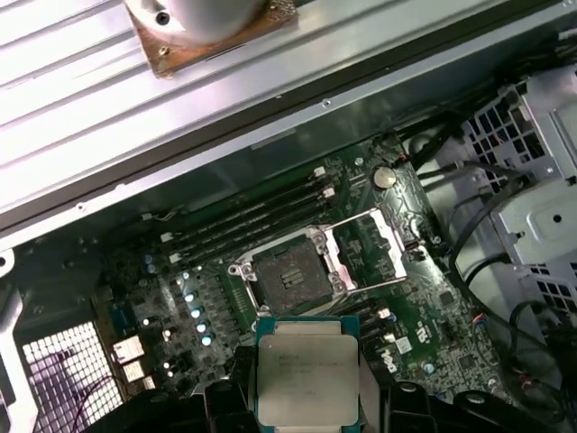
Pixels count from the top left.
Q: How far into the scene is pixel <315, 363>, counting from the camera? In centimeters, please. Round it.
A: Approximately 15 cm.
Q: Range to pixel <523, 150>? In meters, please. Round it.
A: Approximately 0.28 m.
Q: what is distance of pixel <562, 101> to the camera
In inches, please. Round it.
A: Approximately 10 in.
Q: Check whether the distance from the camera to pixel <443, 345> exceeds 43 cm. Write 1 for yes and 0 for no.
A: 0
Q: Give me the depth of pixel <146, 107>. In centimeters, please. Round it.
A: Approximately 36 cm.
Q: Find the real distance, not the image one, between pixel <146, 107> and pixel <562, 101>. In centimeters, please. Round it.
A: Approximately 35 cm.
